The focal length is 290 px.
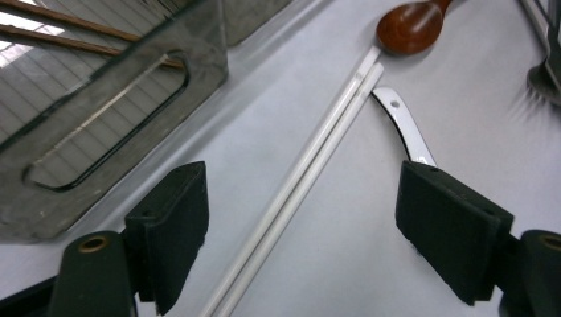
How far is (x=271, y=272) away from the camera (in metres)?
0.164

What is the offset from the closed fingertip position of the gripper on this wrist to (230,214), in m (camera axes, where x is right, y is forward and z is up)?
(-0.039, 0.058, -0.026)

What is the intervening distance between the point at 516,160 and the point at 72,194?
0.279 metres

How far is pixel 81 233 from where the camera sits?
15.9 centimetres

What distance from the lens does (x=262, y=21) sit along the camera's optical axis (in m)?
0.208

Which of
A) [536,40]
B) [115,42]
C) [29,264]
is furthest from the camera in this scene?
[536,40]

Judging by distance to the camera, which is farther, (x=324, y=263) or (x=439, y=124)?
(x=439, y=124)

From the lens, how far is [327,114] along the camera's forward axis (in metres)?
0.199

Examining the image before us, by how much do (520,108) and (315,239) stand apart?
0.190 m

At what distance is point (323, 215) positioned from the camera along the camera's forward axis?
0.177m

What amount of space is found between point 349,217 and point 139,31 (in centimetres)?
19.1

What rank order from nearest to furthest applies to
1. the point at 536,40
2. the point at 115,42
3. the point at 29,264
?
1. the point at 29,264
2. the point at 115,42
3. the point at 536,40

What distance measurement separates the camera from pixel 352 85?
20.8 centimetres

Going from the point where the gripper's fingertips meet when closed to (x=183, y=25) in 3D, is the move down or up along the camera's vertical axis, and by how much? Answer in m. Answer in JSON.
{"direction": "up", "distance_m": 0.065}

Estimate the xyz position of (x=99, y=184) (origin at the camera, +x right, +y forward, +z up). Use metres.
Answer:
(-0.096, 0.152, -0.014)

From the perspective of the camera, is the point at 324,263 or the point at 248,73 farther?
the point at 248,73

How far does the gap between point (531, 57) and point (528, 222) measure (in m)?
0.141

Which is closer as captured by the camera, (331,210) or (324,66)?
(331,210)

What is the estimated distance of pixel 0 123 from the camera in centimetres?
17.0

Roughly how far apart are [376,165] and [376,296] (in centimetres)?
8.0

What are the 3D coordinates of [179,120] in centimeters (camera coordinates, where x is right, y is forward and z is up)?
(-6.3, 17.8, 2.3)

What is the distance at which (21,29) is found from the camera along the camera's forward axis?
0.616 feet

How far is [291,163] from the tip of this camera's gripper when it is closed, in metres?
0.072

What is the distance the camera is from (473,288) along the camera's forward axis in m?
0.066

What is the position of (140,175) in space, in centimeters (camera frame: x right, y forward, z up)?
(-8.4, 17.2, -1.0)

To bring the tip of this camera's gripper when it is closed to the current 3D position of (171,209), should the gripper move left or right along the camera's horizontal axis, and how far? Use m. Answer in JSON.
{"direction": "left", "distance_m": 0.036}

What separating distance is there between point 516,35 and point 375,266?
0.765 feet
